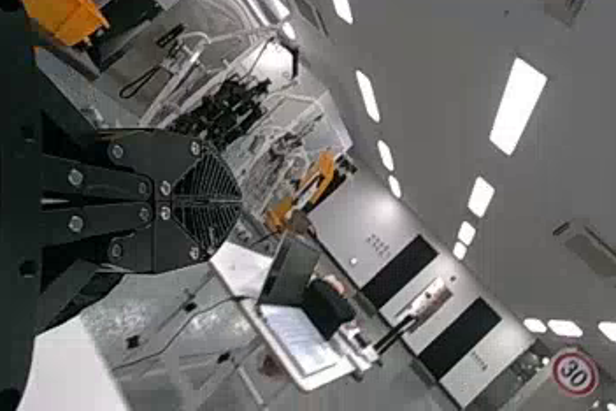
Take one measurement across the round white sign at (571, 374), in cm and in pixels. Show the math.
Actual span ≈ 46.2 cm
Edge pixels: (553, 374), (597, 374)
Apparent span = 597 - 553 = 44 px
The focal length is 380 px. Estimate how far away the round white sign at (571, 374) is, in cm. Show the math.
Depth = focal length · actual span / apparent span = 380 · 46.2 / 44 = 399.0 cm
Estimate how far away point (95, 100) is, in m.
3.628
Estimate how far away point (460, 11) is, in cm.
287.2
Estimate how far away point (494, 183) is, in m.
4.679
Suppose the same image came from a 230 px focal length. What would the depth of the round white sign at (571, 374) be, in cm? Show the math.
Depth = focal length · actual span / apparent span = 230 · 46.2 / 44 = 241.5 cm
